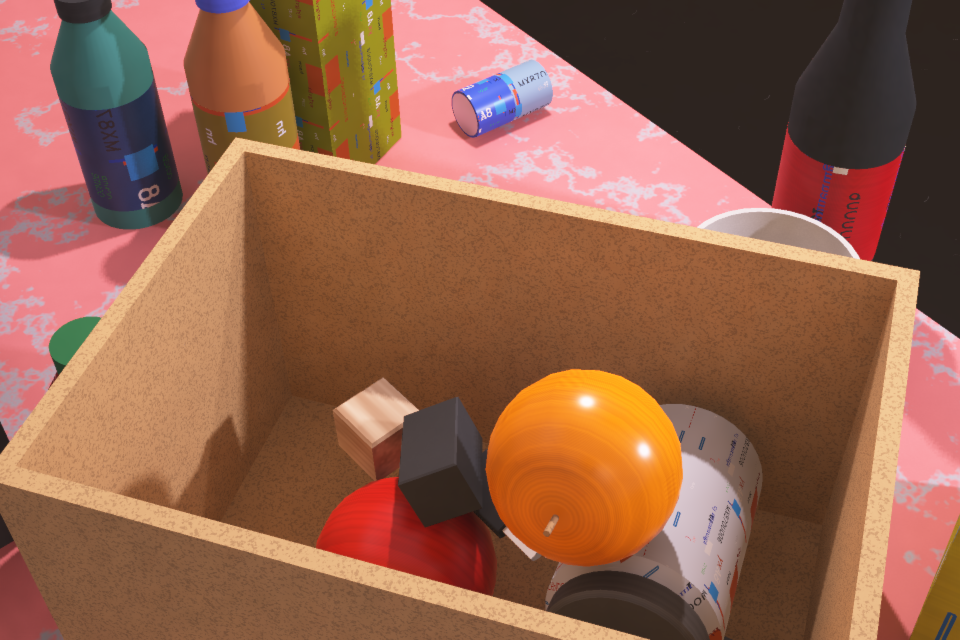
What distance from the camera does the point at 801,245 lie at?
2.146 ft

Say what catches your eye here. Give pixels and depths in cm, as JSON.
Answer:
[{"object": "battery", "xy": [502, 98], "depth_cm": 82.1}]

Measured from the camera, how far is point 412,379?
0.634m

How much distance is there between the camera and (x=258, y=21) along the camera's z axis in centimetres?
68.4

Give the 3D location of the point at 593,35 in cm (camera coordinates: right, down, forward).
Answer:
(21.4, -53.6, 235.2)

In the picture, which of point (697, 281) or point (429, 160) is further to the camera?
point (429, 160)

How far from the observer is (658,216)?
0.778 m

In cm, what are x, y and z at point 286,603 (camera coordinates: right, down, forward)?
(-6.6, 9.7, 42.6)

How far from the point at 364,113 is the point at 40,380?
0.830 ft

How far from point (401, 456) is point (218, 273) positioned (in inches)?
4.79

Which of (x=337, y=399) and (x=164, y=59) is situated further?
(x=164, y=59)

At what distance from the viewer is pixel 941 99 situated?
2193mm

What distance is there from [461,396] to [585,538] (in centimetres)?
20.0

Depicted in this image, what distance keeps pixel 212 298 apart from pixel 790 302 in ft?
0.826

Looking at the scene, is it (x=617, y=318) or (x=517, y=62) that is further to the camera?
(x=517, y=62)

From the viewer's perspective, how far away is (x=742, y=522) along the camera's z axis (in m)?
0.523

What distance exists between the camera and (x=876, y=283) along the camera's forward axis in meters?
0.496

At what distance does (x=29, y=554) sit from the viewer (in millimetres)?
464
